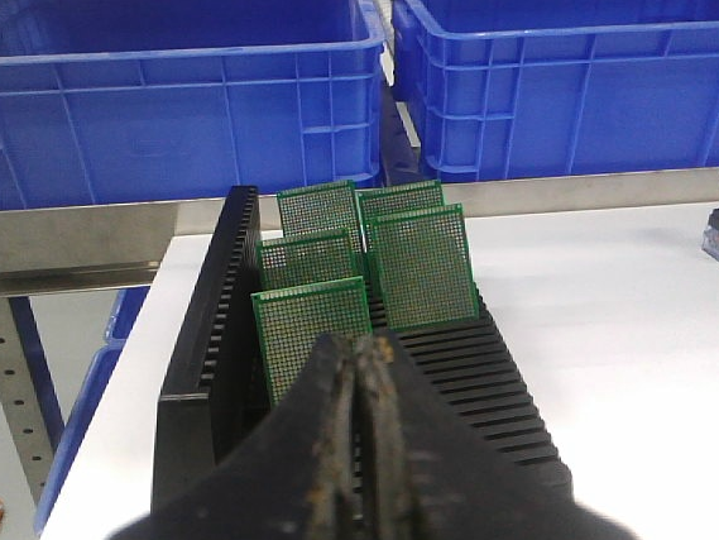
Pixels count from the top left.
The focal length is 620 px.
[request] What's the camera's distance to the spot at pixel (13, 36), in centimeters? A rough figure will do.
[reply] 72
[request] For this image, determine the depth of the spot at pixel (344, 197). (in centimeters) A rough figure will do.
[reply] 47
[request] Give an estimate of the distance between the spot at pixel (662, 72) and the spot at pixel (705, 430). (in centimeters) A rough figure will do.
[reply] 36
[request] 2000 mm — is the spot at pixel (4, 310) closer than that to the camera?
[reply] Yes
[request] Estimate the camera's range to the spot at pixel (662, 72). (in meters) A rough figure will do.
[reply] 0.57
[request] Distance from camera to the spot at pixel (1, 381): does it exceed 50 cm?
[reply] Yes
